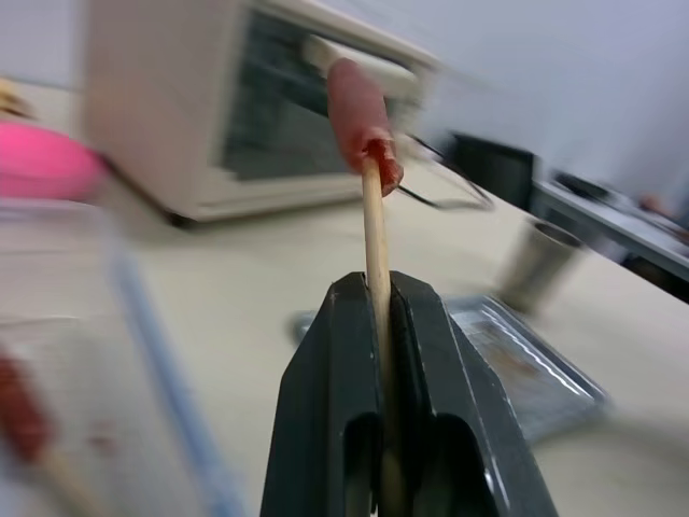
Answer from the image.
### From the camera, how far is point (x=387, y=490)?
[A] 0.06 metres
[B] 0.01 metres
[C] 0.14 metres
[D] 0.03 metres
A

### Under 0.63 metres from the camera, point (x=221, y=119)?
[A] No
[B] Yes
B

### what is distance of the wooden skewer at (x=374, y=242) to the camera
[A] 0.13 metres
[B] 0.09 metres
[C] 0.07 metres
B

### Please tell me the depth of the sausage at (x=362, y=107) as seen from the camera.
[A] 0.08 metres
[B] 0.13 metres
B

